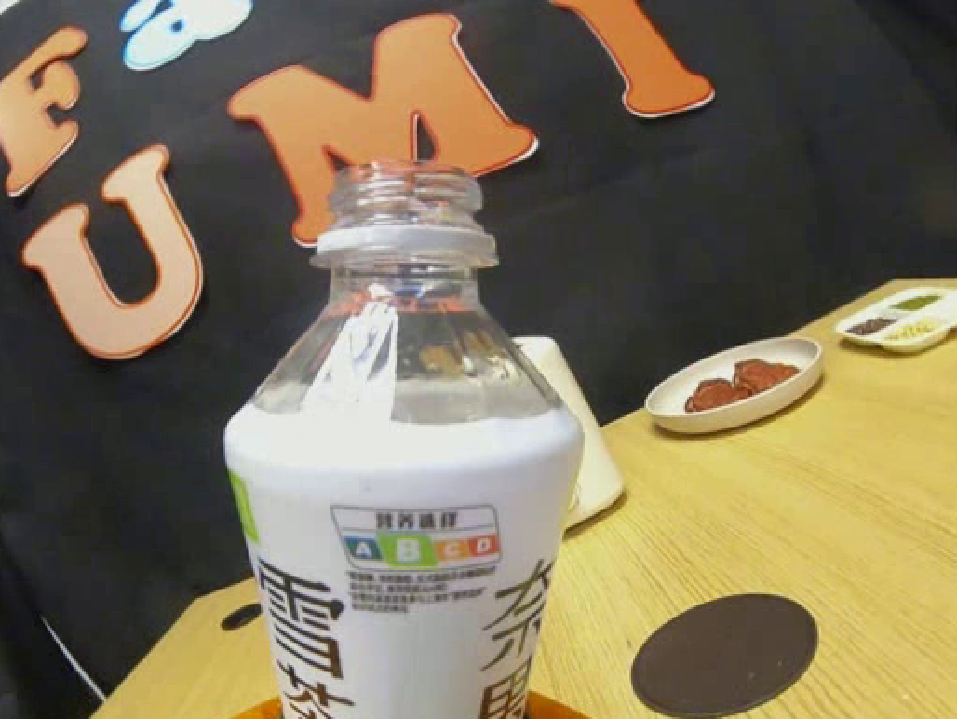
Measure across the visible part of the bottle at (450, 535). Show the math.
Actual size ~ 4.8 cm
Edge pixels: (255, 575), (564, 513)
Size in the image = sqrt((564 - 255)**2 + (575 - 513)**2) = 315 px
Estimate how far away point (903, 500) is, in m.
0.278
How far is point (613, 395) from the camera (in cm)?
72.8
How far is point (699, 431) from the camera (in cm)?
51.7
